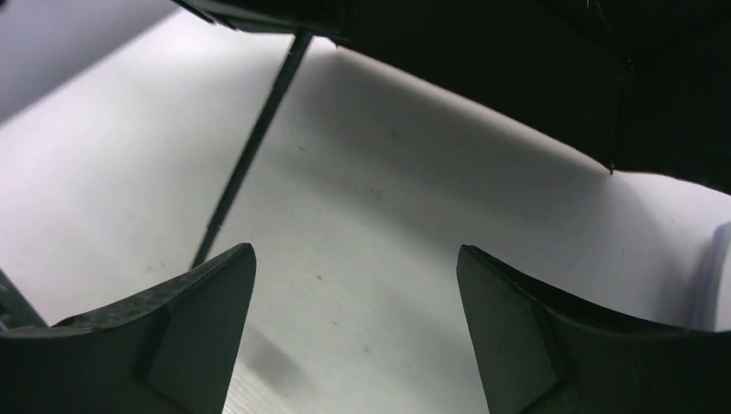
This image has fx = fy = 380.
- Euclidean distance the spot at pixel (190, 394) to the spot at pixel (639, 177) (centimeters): 56.4
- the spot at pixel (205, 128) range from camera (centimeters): 53.9
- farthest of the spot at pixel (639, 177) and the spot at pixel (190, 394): spot at pixel (639, 177)
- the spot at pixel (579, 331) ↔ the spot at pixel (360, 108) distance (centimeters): 51.0
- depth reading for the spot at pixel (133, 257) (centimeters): 44.2
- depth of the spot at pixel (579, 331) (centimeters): 6.7
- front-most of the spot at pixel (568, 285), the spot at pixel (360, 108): spot at pixel (568, 285)
